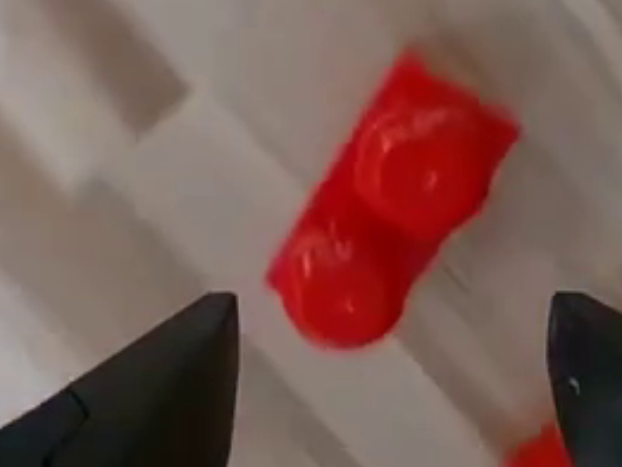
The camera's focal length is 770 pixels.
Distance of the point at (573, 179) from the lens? Somewhere near 7.3 inches.
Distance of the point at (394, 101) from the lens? Somewhere near 6.3 inches.
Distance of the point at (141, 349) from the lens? Somewhere near 3.4 inches.
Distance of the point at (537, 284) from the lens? Somewhere near 7.8 inches.
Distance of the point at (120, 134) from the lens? Somewhere near 7.8 inches.
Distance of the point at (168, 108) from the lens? Somewhere near 7.6 inches.
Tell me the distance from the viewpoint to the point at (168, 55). Looks like 7.5 inches.
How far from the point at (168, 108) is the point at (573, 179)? roughly 4.0 inches
